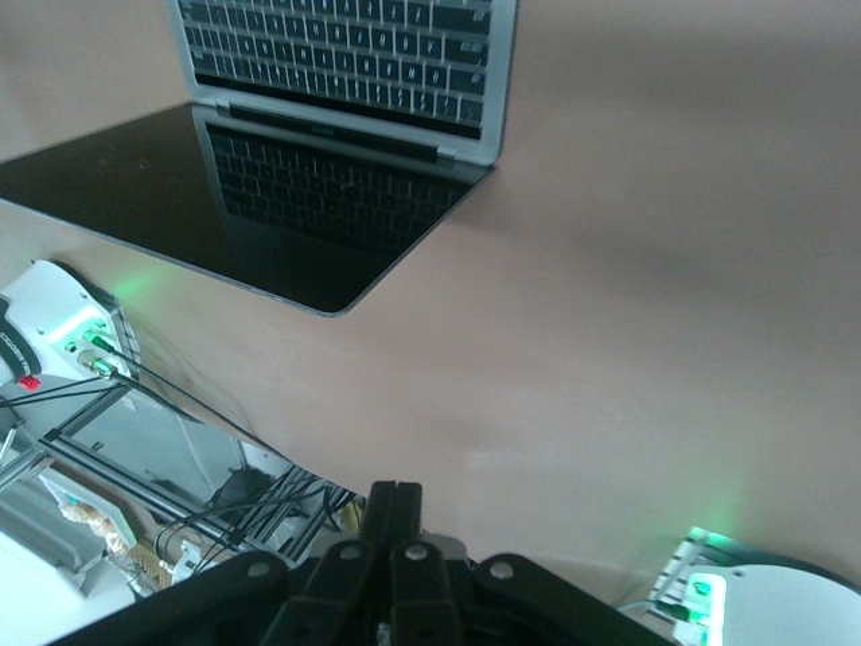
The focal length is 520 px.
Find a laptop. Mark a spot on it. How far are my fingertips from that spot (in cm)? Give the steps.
Where the fingertips would meet: at (399, 514), depth: about 16.4 cm
Laptop: at (345, 117), depth: about 41.7 cm
Forward = object depth - fingertip depth = 41.7 - 16.4 = 25.3 cm
Right of the fingertips: about -6.1 cm
Down from the fingertips: about -22.6 cm
Straight-line distance = sqrt(forward^2 + right^2 + down^2) = sqrt(25.3^2 + (-6.1)^2 + (-22.6)^2) = 34.5 cm
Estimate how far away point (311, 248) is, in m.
0.29
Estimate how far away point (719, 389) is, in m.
0.42
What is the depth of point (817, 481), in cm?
42.6
